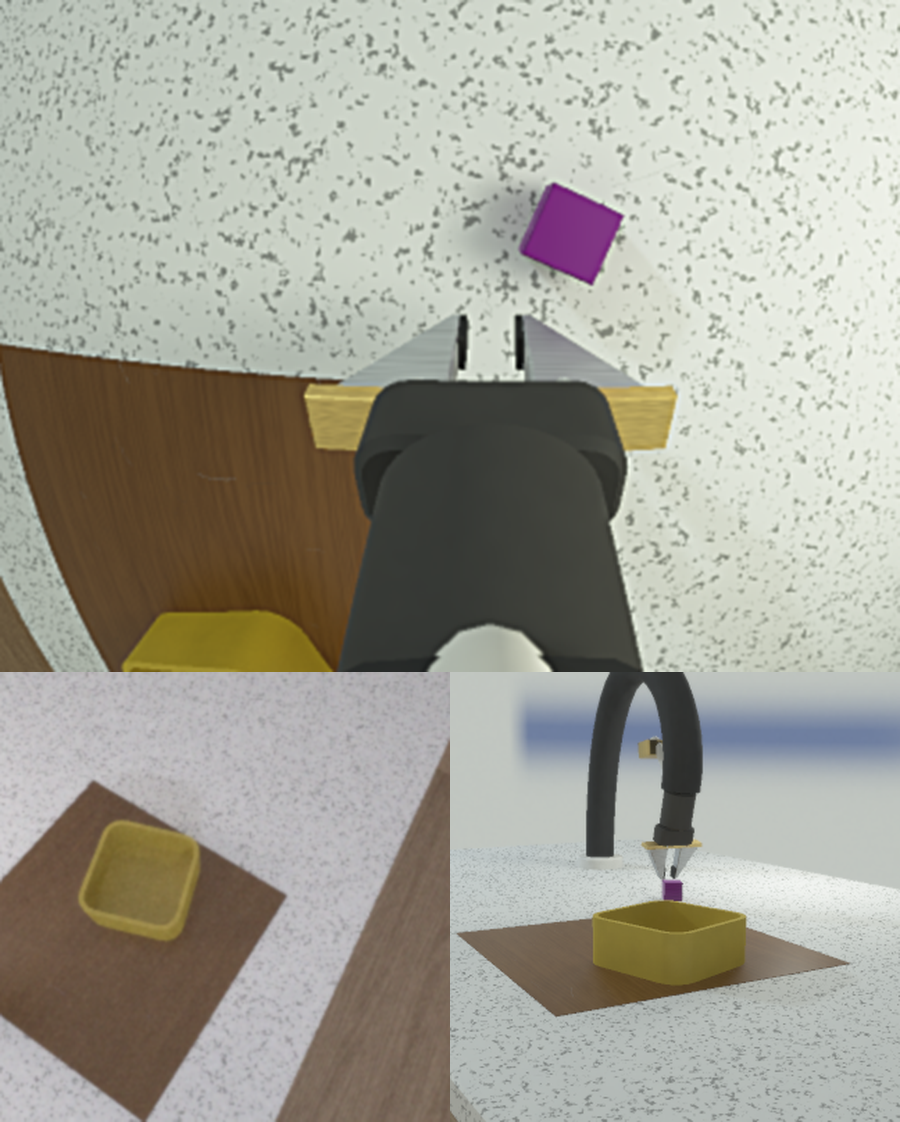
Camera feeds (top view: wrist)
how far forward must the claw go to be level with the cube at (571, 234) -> 19 mm
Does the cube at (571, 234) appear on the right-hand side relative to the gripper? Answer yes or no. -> yes
